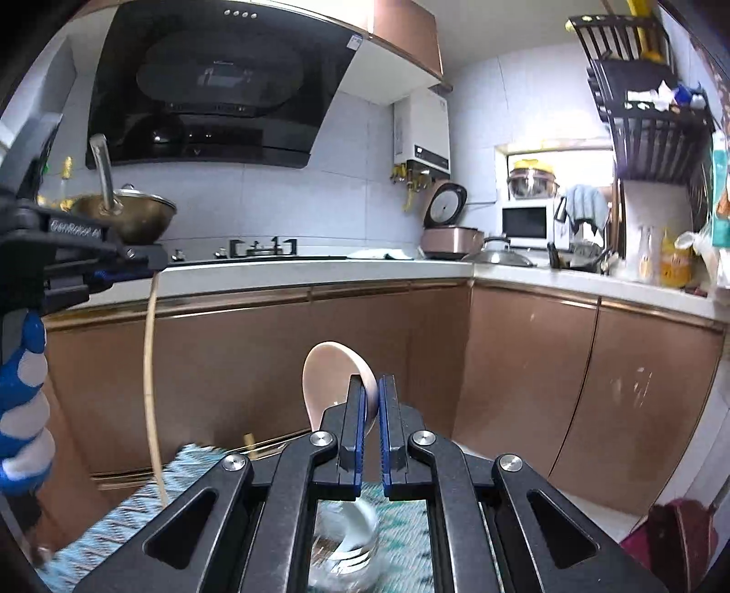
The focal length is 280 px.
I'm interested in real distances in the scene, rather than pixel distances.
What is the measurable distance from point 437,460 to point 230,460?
5.7 cm

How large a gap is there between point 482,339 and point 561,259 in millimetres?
394

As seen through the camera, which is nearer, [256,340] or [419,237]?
[256,340]

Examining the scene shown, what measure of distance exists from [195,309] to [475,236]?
1245 mm

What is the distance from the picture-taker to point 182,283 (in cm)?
39.0

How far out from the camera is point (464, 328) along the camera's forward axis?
0.955 meters

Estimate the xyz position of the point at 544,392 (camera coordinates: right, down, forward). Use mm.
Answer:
(551, 260, 746)

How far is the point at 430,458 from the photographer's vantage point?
0.231ft

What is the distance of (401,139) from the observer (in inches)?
49.58

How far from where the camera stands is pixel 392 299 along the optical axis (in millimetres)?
709

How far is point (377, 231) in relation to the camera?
1.365 metres

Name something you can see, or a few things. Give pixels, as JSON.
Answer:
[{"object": "white ceramic spoon", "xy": [333, 379]}]

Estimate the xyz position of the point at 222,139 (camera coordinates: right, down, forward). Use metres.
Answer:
(-0.516, -0.593, 0.743)

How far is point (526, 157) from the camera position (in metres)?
1.242

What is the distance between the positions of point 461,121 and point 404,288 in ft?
4.575

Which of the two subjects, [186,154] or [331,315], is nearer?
[331,315]

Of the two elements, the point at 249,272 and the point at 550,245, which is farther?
the point at 550,245

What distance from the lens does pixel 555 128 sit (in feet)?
3.300
